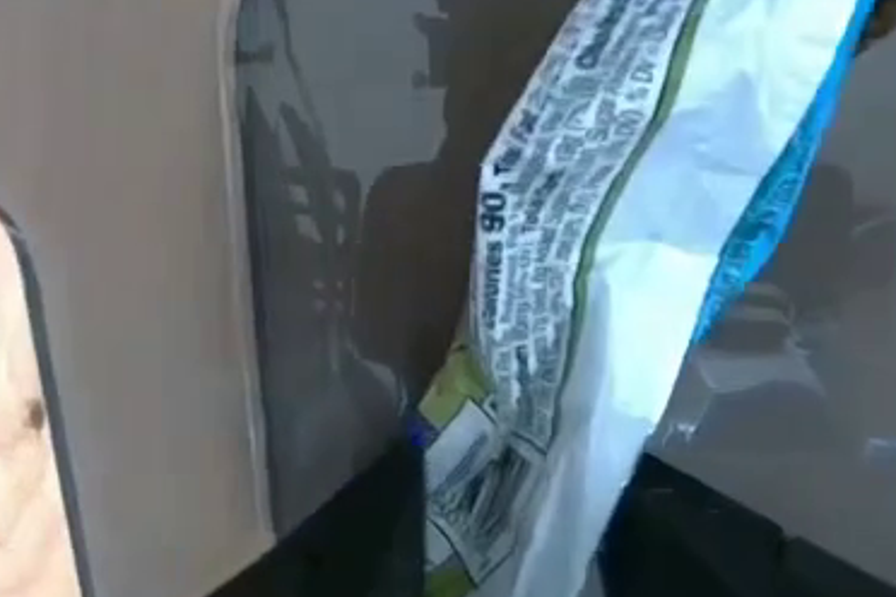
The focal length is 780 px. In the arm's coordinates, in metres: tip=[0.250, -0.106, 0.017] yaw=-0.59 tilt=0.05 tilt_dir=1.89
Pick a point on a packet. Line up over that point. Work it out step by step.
Packet: pixel (502, 463)
Where the gripper would land: (509, 466)
Error right in the picture ≈ -0.001 m
Error up in the picture ≈ 0.005 m
Picture right, in the arm's axes = (cos(yaw), sin(yaw)) = (cos(-0.59), sin(-0.59)) = (0.831, -0.556)
Picture up, in the arm's axes = (-sin(yaw), cos(yaw)) = (0.556, 0.831)
Move = error right × picture right + error up × picture up = -0.001 × (0.831, -0.556) + 0.005 × (0.556, 0.831) = (0.002, 0.005) m
Target = tip + move = (0.250, -0.106) + (0.002, 0.005) = (0.252, -0.101) m
Length of the move = √(0.002² + 0.005²) = 0.005 m
Lined up already (within 0.02 m)? 0.005 < 0.02, so yes
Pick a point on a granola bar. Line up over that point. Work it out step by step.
Granola bar: pixel (627, 184)
Where the gripper would land: (509, 466)
Error right in the picture ≈ 0.012 m
Error up in the picture ≈ 0.040 m
Picture right, in the arm's axes = (cos(yaw), sin(yaw)) = (cos(-0.59), sin(-0.59)) = (0.831, -0.556)
Picture up, in the arm's axes = (-sin(yaw), cos(yaw)) = (0.556, 0.831)
Move = error right × picture right + error up × picture up = 0.012 × (0.831, -0.556) + 0.040 × (0.556, 0.831) = (0.032, 0.027) m
Target = tip + move = (0.250, -0.106) + (0.032, 0.027) = (0.282, -0.079) m
Length of the move = √(0.032² + 0.027²) = 0.042 m
Lined up already (within 0.02 m)? 0.042 ≥ 0.02, so no
